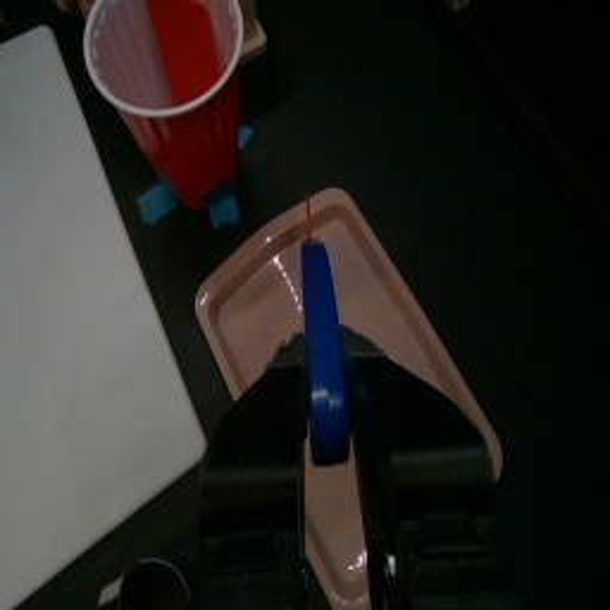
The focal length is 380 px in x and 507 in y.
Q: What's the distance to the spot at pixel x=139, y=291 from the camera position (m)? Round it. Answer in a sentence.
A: In this image, the depth of the spot at pixel x=139, y=291 is roughly 0.29m.
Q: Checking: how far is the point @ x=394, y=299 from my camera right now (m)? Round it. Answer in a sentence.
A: The point @ x=394, y=299 sits 0.30m from the camera.
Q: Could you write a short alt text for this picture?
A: A black gripper holds a blue object over a tray on a dark surface, with a cup and a white board nearby.
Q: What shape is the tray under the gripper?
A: It is a rectangle with rounded corners and a raised rim.
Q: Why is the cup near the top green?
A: The cup isn't green; it is red with a white rim.
